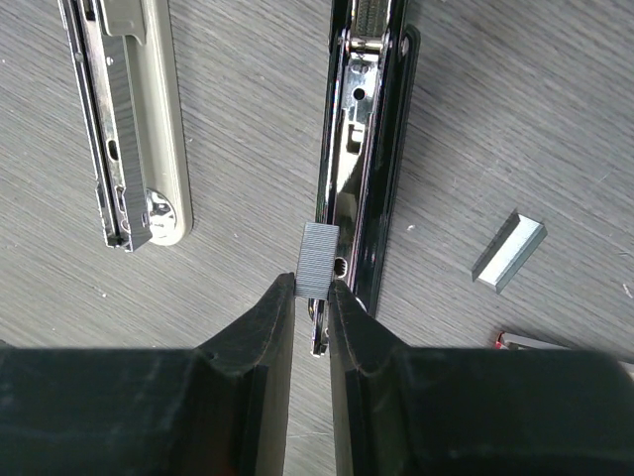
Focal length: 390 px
the point at column 618, row 92 depth value ... 13.3 centimeters
straight-line distance the point at column 501, row 316 to the point at column 234, row 304 ... 14.7 centimeters
the point at column 234, row 304 vs the point at column 112, row 185 nearer ... the point at column 112, row 185
farther target (the point at column 74, row 46, the point at column 39, row 278) ... the point at column 39, row 278
